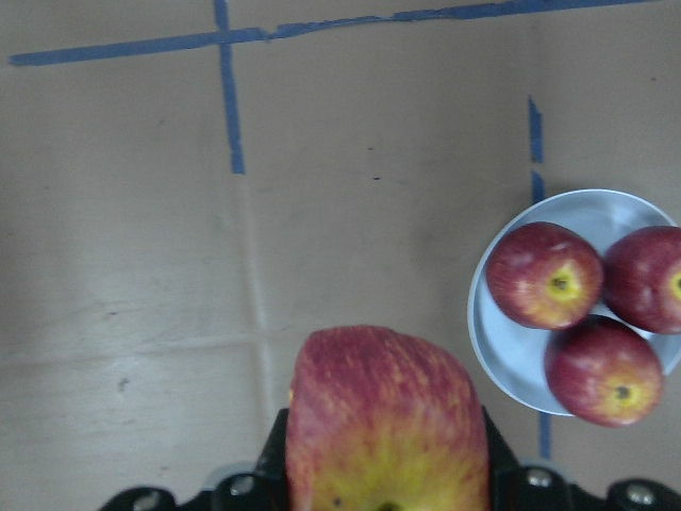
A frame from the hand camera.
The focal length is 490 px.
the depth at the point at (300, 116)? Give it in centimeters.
38.0 centimeters
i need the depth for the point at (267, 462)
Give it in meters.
0.118 meters
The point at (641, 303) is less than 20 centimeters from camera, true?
no
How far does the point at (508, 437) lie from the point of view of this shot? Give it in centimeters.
42.2 centimeters
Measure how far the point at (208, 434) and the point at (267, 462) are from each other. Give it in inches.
13.0 inches
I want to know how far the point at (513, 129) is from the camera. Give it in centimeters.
38.4 centimeters
